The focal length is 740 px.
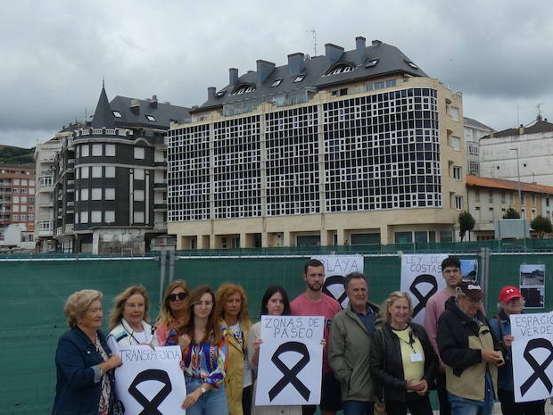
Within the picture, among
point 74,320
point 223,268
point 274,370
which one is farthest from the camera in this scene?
point 223,268

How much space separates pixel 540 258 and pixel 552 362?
9.21 feet

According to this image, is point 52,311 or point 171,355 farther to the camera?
point 52,311

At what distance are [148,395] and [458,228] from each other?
216 ft

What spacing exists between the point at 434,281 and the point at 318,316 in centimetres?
196

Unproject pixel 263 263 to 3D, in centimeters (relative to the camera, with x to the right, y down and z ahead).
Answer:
(-13, 61, 814)

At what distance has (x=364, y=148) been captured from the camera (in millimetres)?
73701

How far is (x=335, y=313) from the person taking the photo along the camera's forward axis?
22.6 feet

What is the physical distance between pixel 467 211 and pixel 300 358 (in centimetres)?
7203

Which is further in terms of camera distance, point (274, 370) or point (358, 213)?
point (358, 213)

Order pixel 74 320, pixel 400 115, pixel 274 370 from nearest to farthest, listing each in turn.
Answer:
pixel 74 320, pixel 274 370, pixel 400 115

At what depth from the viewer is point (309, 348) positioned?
21.2 feet

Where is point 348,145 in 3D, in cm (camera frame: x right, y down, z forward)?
(744, -634, 7510)

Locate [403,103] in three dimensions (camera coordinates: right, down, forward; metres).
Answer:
(12.46, -10.19, 70.84)

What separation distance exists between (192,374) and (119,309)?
0.76m

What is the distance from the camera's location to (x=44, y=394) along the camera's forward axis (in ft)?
22.7

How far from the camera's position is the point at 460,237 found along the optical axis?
70129 millimetres

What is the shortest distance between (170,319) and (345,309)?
59.5 inches

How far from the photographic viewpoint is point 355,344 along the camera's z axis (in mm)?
6353

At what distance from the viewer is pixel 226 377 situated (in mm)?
6188

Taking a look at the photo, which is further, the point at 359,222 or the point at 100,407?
the point at 359,222

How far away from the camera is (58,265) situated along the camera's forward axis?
276 inches

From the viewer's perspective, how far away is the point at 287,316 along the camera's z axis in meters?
6.42
